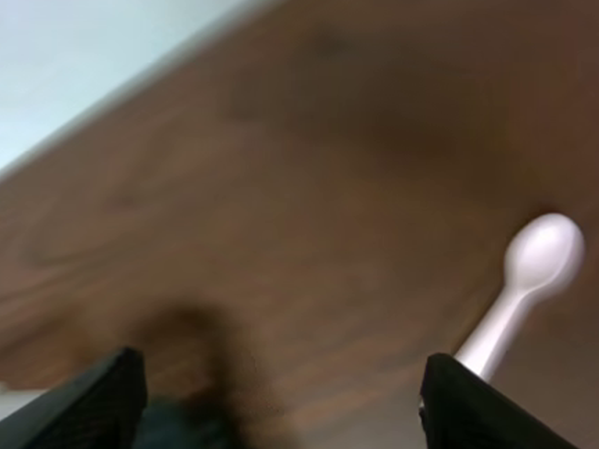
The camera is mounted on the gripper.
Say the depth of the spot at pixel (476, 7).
That's 0.362 m.
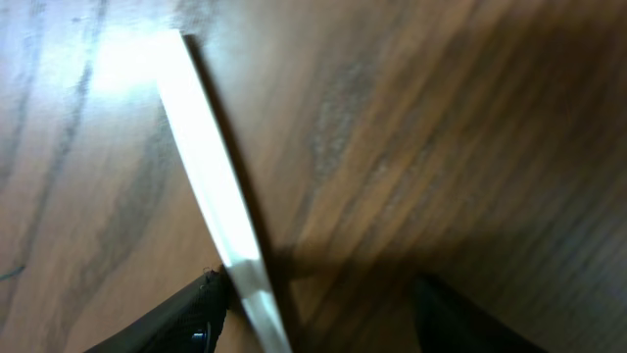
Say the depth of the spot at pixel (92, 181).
That's 0.088 m.
